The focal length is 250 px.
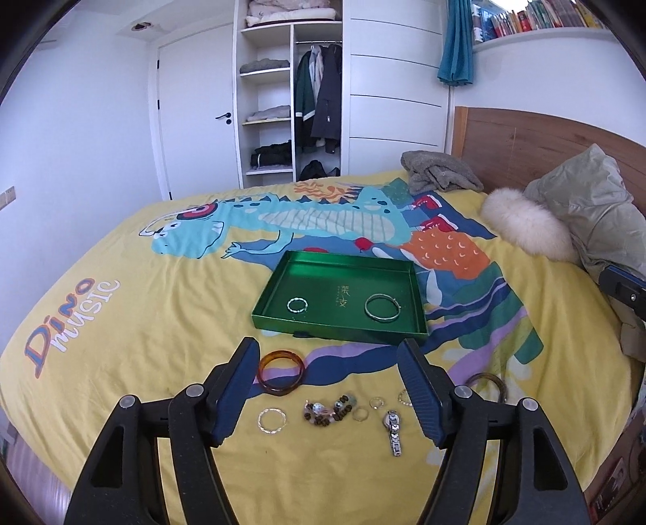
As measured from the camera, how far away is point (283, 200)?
974mm

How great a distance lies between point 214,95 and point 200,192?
3.234 feet

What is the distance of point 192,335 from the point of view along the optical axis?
40.5cm

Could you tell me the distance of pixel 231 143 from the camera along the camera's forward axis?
6.286 feet

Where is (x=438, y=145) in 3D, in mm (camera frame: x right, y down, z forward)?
(763, -907, 1448)

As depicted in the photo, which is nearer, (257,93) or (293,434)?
(293,434)

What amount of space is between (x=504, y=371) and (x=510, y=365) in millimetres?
15

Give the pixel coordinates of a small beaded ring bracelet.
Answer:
[297, 304]

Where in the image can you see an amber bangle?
(281,371)

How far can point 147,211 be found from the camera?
1.047 metres

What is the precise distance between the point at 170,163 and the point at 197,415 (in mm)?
2724

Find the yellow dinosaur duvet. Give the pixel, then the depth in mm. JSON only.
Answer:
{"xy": [161, 303], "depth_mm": 465}

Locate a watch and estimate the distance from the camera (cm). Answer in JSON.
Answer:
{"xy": [393, 431], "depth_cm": 27.5}

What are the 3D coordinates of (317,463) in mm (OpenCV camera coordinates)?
(-15, 234, 245)

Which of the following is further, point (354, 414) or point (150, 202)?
point (150, 202)

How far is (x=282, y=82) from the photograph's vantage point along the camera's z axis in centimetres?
157.5

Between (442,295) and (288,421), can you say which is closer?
(288,421)

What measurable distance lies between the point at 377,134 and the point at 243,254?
1304mm

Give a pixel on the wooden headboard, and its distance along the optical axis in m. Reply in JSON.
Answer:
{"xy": [525, 145], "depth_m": 0.666}

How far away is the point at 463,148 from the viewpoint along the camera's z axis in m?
1.160

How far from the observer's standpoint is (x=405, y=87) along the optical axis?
1.220 m

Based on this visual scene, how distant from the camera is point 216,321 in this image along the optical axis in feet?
1.421

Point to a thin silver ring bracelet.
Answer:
(271, 420)
